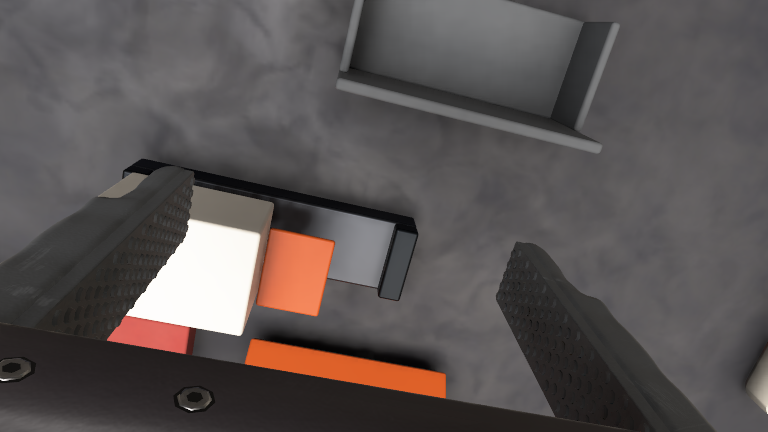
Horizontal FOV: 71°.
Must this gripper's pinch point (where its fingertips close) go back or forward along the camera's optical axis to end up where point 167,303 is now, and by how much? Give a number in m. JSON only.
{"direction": "forward", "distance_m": 0.086}

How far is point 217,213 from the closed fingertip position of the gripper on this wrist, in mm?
114

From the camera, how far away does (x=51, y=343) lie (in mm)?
67

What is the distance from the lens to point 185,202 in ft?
0.555

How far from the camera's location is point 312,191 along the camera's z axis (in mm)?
352

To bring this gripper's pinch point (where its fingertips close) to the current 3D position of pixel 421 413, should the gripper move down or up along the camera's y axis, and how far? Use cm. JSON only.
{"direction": "down", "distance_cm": 1.9}

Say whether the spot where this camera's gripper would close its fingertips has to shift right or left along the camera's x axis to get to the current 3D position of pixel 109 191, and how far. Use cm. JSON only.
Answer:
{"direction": "left", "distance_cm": 12.5}

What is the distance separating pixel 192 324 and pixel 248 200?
73mm

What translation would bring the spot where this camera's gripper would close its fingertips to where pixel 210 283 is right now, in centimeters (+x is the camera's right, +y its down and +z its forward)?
(-7.7, 2.6, 8.4)

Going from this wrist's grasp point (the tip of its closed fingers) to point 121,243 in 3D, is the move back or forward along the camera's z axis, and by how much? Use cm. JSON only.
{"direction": "back", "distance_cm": 6.6}

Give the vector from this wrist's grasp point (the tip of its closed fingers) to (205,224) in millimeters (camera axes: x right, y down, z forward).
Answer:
(-76, -4, 73)

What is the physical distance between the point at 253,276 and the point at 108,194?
0.263 ft

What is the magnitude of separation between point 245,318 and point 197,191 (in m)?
0.075

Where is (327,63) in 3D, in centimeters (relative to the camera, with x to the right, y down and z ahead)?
(-3.4, -9.3, 32.5)

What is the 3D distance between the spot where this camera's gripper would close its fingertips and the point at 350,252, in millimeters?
165

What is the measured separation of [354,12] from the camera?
274mm

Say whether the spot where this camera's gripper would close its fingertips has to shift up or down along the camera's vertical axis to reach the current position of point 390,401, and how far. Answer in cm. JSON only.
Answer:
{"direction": "down", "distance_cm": 1.7}

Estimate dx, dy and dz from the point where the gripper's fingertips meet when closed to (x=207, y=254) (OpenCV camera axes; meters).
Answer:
(-0.077, 0.011, 0.078)

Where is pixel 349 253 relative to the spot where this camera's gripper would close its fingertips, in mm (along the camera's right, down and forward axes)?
(-12, 17, 164)

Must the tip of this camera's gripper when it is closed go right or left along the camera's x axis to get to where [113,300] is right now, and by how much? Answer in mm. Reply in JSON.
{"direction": "left", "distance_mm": 51}
